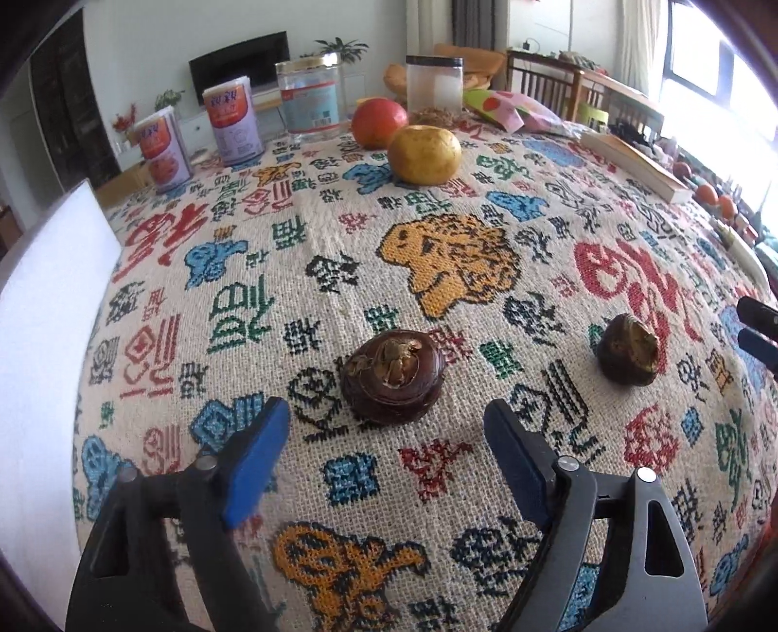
Operator: First claim: the large chestnut at (393, 378) is not nearer the camera than the red apple at (379, 117). Second claim: the red apple at (379, 117) is not nearer the camera than the large chestnut at (393, 378). Which is accurate, the first claim or the second claim?
Robot: The second claim
Operator: Which of the red apple at (379, 117) or the large chestnut at (393, 378) could a straight wire from the camera reach using the shorter length?
Robot: The large chestnut
